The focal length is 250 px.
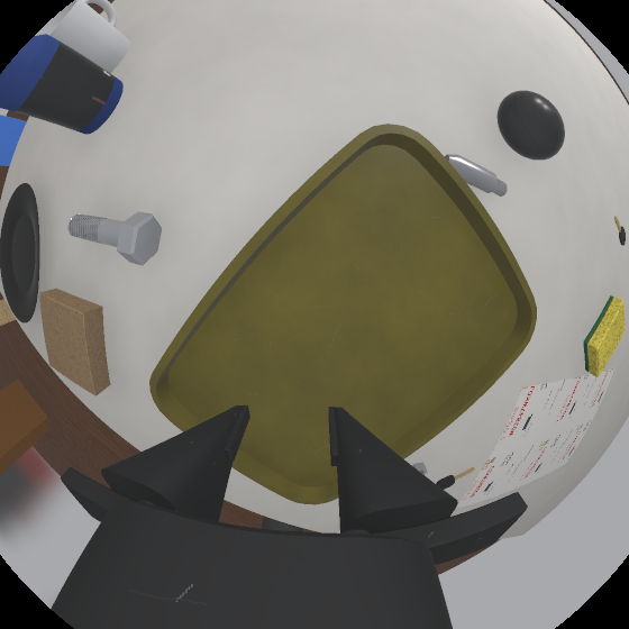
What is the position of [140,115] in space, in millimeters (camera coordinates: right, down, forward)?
(-144, -165, 119)

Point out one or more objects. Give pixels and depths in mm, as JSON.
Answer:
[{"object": "plug", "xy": [477, 175], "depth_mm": 118}, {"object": "sponge", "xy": [590, 336], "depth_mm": 157}, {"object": "ball", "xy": [520, 135], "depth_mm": 92}, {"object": "box", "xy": [75, 339], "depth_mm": 144}, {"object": "tray", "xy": [353, 316], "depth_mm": 158}, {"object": "bolt", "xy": [131, 238], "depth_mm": 118}]

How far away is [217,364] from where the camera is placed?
169 millimetres

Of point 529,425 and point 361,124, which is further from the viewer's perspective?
point 529,425

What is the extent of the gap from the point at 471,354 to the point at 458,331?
0.025 m

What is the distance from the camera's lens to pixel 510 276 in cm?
13.8

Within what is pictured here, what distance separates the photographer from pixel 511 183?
13.1 cm

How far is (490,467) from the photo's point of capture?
20.8cm

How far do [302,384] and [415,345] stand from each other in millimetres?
84

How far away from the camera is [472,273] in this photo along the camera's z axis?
14.8cm

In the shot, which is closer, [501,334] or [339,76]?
[339,76]

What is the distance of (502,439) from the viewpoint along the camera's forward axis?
0.195m

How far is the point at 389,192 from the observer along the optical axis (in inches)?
5.37

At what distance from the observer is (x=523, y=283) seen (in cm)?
13.0

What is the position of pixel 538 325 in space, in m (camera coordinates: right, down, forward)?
(0.206, 0.010, 0.160)

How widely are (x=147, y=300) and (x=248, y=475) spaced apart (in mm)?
168

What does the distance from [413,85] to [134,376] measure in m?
0.334
